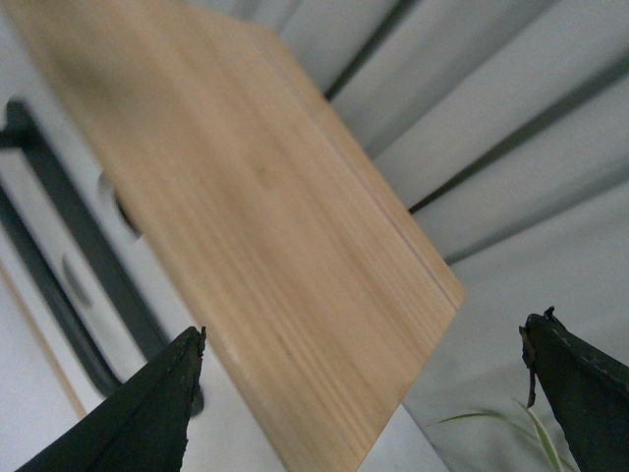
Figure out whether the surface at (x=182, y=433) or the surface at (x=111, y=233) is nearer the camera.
the surface at (x=182, y=433)
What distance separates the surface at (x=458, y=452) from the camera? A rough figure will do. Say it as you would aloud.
twenty-one inches
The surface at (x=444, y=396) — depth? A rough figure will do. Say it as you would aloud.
twenty inches
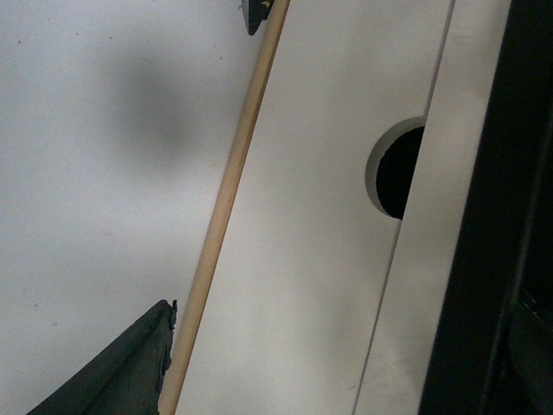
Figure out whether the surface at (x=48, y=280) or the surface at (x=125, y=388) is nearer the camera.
the surface at (x=125, y=388)
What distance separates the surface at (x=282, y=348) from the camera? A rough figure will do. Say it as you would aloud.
seven inches
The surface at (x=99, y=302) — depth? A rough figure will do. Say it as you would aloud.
eight inches
